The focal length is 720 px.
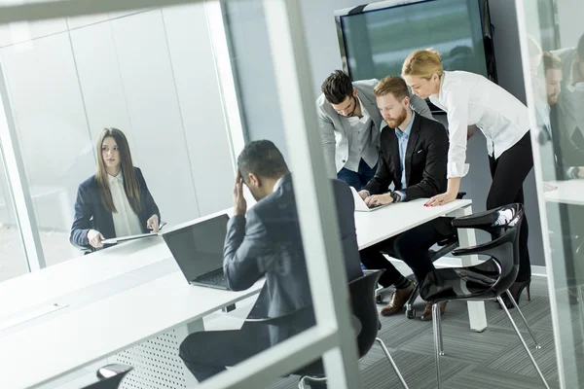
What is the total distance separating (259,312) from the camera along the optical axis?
164cm

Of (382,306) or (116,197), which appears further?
(382,306)

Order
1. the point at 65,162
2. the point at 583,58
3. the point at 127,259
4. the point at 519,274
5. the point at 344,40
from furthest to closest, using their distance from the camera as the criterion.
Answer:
1. the point at 344,40
2. the point at 519,274
3. the point at 583,58
4. the point at 127,259
5. the point at 65,162

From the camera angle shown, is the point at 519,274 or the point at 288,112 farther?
the point at 519,274

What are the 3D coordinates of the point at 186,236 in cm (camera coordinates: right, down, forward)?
(-23, 9, 158)

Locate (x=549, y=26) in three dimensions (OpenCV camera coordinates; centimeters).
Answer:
(84, -55, 233)

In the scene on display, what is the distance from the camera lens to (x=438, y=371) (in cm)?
334

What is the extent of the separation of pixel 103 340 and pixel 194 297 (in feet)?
0.70

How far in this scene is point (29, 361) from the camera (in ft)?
4.85

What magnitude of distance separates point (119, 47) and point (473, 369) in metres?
2.74

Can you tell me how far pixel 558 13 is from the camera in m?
2.32

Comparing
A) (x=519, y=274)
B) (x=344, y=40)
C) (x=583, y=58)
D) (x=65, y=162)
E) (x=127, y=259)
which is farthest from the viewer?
(x=344, y=40)

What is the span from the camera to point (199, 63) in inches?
60.9

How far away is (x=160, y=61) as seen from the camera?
1.52m

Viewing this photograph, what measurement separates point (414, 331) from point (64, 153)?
3170 millimetres

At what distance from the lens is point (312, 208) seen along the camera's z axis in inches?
61.2

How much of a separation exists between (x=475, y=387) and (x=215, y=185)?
2284mm

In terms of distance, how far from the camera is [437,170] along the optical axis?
4125mm

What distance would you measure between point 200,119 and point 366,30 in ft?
12.9

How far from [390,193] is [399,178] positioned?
0.36 metres

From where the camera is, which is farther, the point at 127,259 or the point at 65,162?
the point at 127,259

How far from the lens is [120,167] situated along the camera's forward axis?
4.93ft

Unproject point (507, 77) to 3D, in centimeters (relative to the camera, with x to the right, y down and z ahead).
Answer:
(140, -76, 467)
